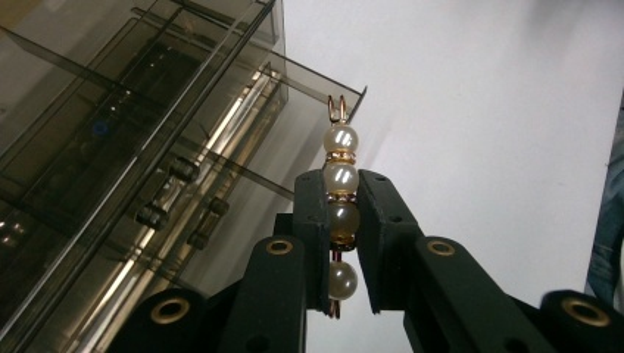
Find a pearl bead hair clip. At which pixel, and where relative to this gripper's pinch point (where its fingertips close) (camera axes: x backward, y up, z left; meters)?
(342,193), offset (0.018, 0.002, 0.001)

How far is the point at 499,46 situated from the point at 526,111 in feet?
0.226

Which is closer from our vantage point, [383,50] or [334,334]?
[334,334]

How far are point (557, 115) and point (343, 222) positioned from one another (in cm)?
27.9

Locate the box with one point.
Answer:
(131, 147)

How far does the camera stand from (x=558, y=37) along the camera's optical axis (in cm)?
30.1

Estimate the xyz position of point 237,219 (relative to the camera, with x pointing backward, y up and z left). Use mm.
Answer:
(-233, -31, 54)

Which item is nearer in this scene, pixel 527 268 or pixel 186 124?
pixel 186 124

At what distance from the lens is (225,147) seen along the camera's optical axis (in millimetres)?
205

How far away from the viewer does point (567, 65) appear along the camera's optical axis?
0.291m

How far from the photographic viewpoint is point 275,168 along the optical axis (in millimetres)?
248

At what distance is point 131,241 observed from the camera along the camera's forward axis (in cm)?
14.6

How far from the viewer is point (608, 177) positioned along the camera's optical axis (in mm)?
257

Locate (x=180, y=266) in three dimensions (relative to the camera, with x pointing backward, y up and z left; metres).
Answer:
(-0.211, -0.060, 0.088)

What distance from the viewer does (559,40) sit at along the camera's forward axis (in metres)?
0.300

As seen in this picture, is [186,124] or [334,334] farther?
[334,334]

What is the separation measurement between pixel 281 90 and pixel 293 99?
0.031 meters

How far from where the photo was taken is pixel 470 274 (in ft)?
0.206

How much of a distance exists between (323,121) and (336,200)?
175 mm
